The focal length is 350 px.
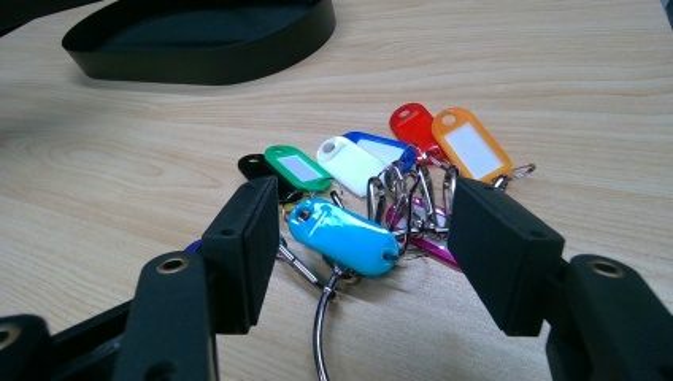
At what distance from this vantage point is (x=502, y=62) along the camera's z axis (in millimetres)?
222

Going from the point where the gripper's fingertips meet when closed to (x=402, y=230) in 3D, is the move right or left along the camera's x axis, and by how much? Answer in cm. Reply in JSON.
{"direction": "right", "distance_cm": 1.9}

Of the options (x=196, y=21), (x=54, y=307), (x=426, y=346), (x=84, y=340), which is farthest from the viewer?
(x=196, y=21)

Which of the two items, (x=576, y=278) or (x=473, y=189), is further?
(x=473, y=189)

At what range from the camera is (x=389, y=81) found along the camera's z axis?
0.232m

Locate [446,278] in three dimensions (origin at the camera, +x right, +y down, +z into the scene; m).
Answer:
(0.044, 0.035, 0.138)

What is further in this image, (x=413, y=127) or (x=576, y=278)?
(x=413, y=127)

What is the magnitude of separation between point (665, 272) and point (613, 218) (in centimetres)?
2.5

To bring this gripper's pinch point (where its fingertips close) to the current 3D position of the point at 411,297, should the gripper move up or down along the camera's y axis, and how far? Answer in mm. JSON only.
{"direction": "down", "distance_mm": 36}

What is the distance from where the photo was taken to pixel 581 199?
14.7 cm

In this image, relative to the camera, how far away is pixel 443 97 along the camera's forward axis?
0.210 metres

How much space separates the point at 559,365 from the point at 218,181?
18.0 cm

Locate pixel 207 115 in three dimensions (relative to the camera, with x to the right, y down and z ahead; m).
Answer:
(-0.094, -0.055, 0.252)

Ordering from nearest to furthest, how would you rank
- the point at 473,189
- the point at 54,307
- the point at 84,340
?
the point at 84,340, the point at 473,189, the point at 54,307

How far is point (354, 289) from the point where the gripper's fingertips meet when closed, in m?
0.045

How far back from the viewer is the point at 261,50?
0.255m

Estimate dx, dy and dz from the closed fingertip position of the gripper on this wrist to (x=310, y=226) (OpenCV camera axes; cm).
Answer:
(-1.9, 0.8, 3.1)

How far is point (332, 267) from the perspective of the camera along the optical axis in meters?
0.141

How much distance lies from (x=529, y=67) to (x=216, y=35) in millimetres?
286

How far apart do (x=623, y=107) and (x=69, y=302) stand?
29.3 centimetres

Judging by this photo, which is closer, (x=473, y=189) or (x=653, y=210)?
(x=473, y=189)

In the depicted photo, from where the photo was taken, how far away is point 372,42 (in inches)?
10.80

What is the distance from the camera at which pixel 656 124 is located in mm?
165

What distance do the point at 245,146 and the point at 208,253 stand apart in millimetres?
155

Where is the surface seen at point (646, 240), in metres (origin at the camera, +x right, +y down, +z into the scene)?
(0.118, 0.019, 0.130)

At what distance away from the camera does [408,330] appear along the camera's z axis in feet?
0.418

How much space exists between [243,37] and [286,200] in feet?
0.760
